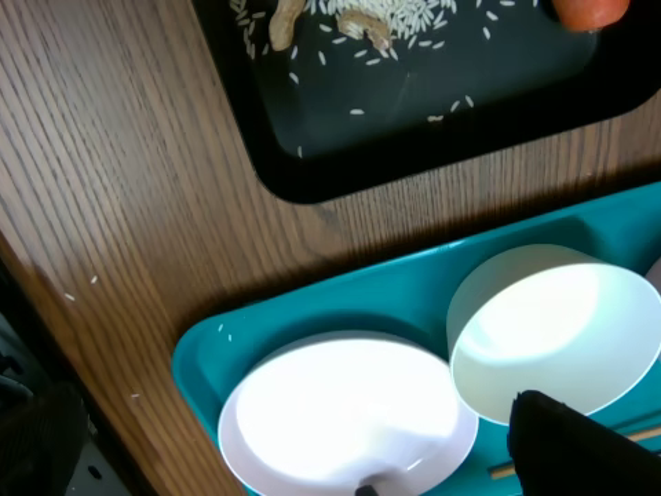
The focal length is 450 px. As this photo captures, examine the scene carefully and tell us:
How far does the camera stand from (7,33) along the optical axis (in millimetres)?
201

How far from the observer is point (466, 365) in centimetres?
29.2

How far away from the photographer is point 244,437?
0.336 metres

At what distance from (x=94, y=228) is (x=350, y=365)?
19.0 cm

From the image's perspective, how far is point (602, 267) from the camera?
23.9 centimetres

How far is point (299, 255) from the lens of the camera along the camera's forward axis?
27.4 cm

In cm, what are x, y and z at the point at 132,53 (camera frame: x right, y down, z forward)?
(-9.7, -9.5, 21.1)

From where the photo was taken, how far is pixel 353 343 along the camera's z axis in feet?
0.938

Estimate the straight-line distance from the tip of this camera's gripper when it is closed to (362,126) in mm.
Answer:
172

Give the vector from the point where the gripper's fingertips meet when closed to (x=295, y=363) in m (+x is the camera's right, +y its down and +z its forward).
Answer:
(-0.017, 0.046, 0.214)

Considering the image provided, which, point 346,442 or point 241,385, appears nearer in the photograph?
point 241,385

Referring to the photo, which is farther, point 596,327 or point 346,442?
point 346,442

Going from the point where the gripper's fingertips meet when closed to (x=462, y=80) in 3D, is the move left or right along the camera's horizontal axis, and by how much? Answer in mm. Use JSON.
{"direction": "right", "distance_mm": 73}

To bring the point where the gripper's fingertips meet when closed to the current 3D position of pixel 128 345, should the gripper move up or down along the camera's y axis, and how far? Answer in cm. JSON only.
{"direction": "down", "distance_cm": 3.3}

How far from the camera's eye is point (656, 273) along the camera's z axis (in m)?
0.279

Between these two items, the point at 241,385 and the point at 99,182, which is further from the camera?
the point at 241,385

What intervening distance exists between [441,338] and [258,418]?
148mm

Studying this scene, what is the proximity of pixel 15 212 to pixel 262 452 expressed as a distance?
24.6cm

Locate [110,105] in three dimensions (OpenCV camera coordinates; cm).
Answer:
(-11.3, -7.3, 22.1)

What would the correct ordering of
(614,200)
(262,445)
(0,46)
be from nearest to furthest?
(0,46)
(614,200)
(262,445)

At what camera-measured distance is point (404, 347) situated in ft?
0.960

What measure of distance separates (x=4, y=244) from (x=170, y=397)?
153 millimetres

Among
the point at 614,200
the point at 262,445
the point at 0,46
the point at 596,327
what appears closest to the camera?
the point at 0,46

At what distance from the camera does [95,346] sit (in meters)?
0.295

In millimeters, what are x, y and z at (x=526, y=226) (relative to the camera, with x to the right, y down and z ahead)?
(111, -12, 263)

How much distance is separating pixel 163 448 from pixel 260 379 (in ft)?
0.384

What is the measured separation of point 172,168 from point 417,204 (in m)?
0.141
